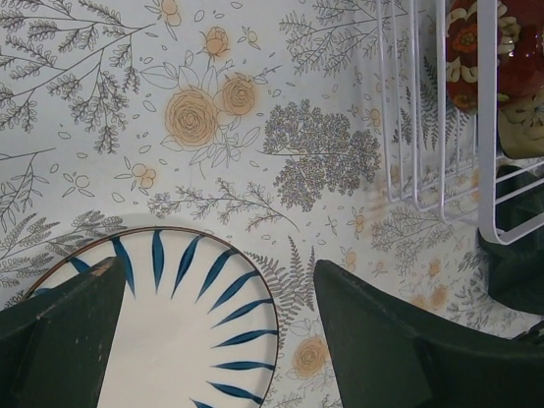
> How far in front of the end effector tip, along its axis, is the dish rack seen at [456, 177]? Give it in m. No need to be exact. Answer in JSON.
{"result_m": 0.22}
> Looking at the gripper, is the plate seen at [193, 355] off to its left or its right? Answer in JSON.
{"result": "left"}
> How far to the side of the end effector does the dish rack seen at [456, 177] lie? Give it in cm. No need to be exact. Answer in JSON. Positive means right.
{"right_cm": 25}
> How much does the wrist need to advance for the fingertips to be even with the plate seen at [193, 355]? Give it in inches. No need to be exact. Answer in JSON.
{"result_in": 1}
